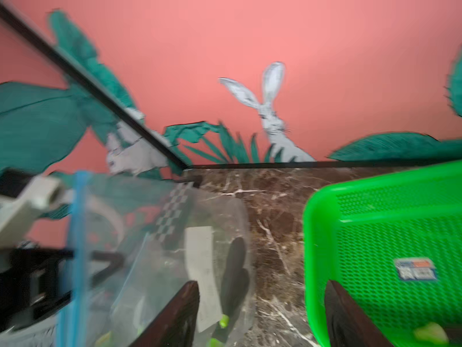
Q1. What's the forward offset of the green basket located at 441,212 from the fingertips along the tool axis? A rough figure will do. Say it as you would aloud.
A1. Nine inches

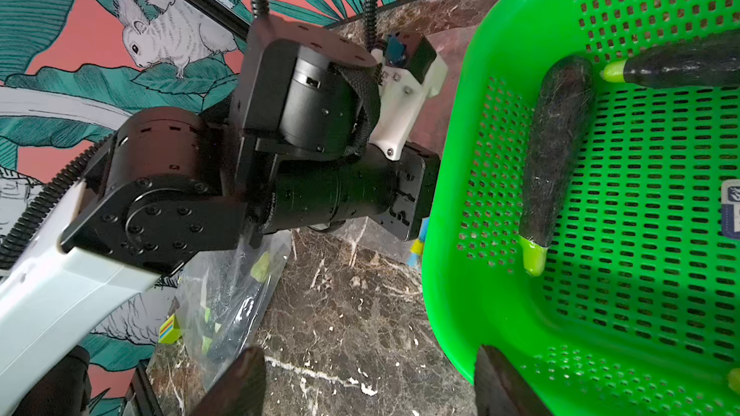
Q2. What's the forward offset of the eggplant located at 567,95 from the fingertips along the tool axis? A rough figure will do. Say it as you would aloud.
A2. Eight inches

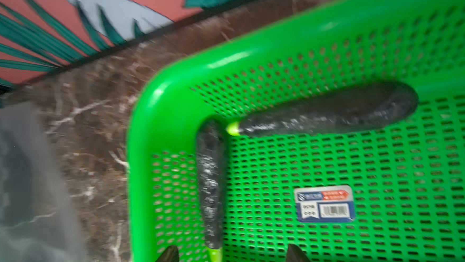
Q3. What's the forward offset of the green basket located at 411,37 from the fingertips along the tool axis? A rough figure will do. Say it as you would aloud.
A3. Three inches

